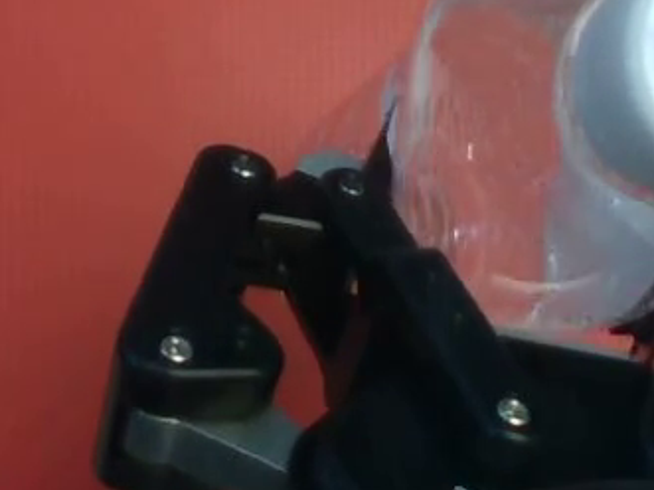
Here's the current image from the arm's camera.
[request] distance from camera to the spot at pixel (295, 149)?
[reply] The camera is 15.0 inches from the spot at pixel (295, 149).
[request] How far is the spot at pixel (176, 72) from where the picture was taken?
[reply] That's 14.9 inches.
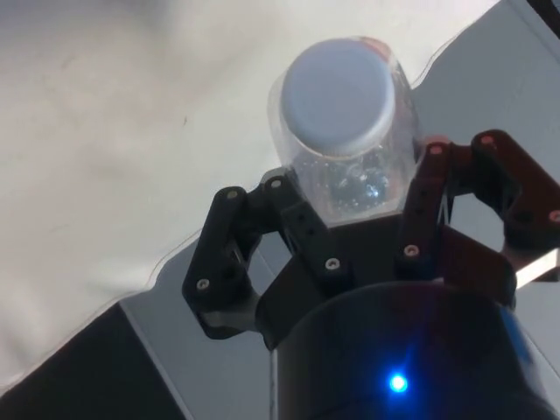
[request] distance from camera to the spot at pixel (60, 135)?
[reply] The camera is 12.4 inches from the spot at pixel (60, 135).
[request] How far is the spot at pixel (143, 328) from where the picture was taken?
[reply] That's 54.4 inches.
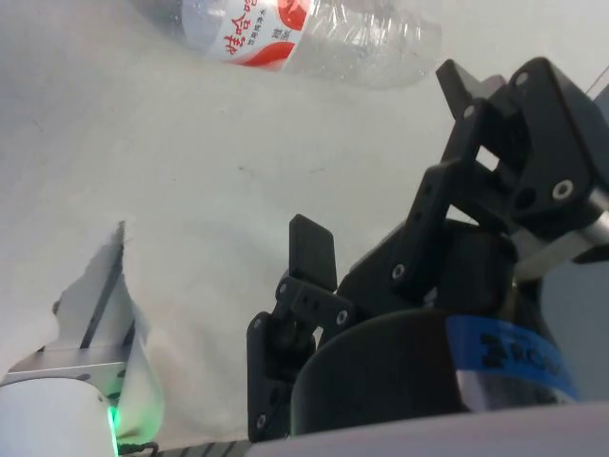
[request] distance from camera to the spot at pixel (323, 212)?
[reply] The camera is 21.6 inches from the spot at pixel (323, 212).
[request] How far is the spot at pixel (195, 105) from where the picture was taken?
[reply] That's 15.9 inches.
